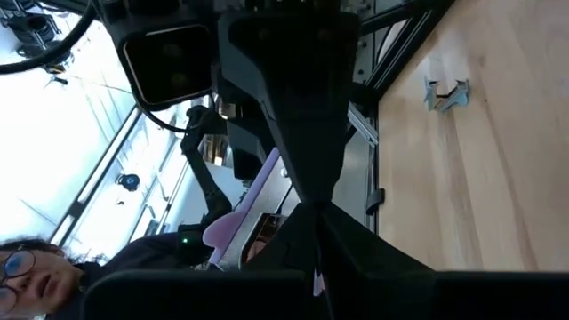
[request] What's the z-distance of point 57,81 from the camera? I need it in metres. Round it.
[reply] The camera is 2.67m from point 57,81.
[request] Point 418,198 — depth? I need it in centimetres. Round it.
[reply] 38cm from the camera.
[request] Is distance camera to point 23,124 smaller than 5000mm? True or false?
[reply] true
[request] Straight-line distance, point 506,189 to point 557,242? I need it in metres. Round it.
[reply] ~0.06m
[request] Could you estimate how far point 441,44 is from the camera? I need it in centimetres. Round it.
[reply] It's roughly 43cm from the lens.
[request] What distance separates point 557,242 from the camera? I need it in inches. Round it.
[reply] That's 8in.
